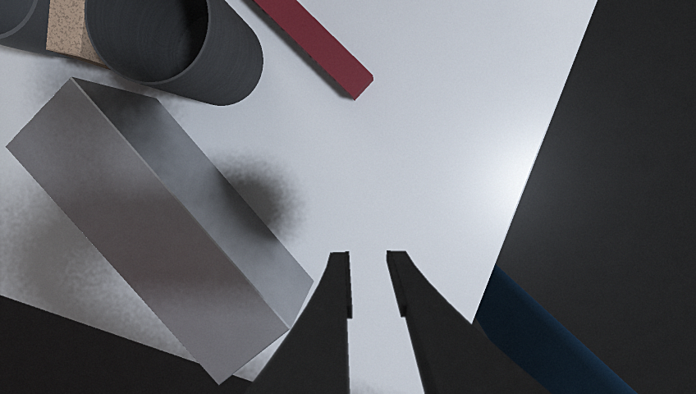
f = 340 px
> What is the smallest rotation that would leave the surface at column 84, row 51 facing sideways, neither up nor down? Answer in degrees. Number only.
2
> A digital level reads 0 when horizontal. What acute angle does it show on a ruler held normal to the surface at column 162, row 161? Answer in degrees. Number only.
0
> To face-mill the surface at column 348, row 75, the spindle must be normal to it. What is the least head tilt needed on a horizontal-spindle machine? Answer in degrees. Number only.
90
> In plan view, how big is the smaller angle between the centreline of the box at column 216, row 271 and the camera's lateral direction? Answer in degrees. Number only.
50
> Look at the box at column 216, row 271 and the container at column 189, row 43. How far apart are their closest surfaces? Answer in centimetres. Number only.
2.3
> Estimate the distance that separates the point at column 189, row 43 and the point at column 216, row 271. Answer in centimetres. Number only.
17.5
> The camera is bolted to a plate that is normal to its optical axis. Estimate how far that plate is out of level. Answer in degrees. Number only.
9
